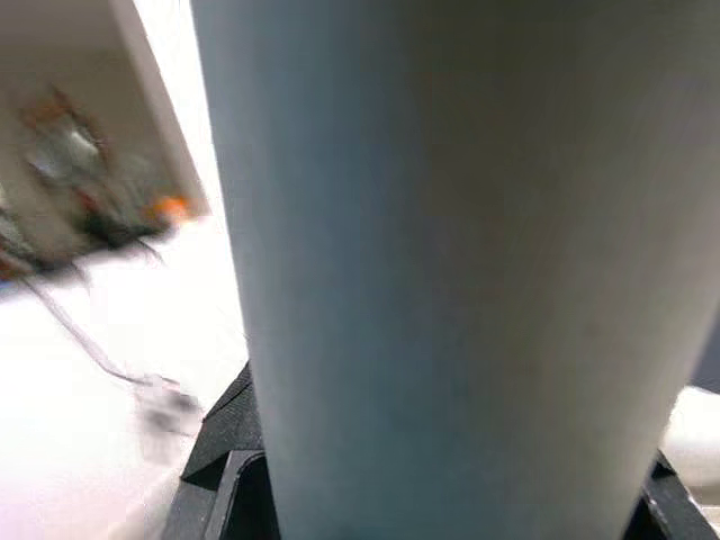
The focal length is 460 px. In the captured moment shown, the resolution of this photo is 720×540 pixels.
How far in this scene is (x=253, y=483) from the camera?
66 millimetres

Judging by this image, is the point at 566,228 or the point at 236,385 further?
the point at 236,385

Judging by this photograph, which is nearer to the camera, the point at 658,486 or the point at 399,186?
the point at 399,186

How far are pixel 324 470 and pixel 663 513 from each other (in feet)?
0.15

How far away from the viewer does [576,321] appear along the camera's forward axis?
4.5 cm

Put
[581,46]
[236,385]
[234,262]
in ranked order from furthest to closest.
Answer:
[236,385] → [234,262] → [581,46]

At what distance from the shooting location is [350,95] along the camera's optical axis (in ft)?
0.13

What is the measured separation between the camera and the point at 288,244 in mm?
48

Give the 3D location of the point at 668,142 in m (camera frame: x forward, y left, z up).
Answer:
(0.039, -0.027, 0.011)

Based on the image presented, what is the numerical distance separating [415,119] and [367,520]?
0.05 metres

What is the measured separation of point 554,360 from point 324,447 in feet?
0.10

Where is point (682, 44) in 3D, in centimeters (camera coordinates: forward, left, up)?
(3.7, -2.6, 1.8)

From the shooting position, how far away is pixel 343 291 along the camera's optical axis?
47 millimetres

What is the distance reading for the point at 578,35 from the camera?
0.04 meters

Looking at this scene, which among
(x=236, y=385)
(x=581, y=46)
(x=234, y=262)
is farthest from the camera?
(x=236, y=385)

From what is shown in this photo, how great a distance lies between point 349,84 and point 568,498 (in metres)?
0.06

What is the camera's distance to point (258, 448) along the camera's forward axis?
6.7 cm

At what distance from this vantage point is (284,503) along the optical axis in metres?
0.07

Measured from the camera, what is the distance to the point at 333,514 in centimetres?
6.1

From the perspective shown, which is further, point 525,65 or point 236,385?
point 236,385

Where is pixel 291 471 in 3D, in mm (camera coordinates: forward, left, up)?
(62, 9, -28)

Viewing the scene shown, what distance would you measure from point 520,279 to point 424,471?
27 millimetres

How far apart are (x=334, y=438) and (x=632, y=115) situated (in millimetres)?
46
